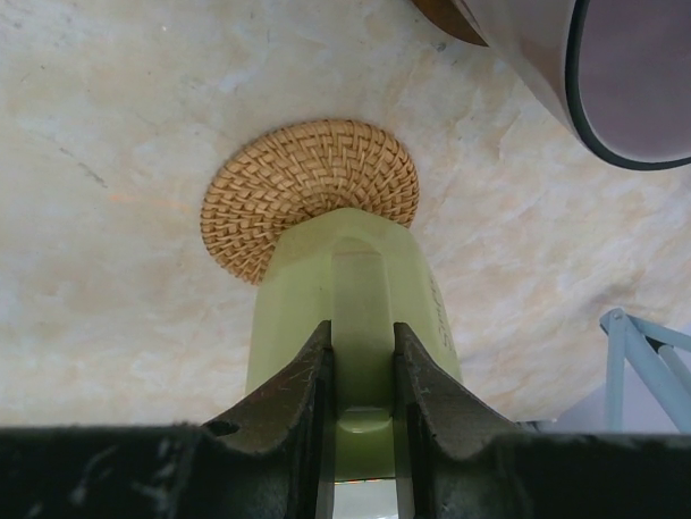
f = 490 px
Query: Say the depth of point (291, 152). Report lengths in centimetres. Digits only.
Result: 19.7
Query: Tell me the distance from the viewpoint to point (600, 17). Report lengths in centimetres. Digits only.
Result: 14.9
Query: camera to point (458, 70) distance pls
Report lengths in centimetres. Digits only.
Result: 19.5
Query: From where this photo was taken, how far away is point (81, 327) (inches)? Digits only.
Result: 9.6
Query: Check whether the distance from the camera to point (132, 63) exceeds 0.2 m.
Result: no
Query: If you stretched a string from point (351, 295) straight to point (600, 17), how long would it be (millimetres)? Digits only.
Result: 118
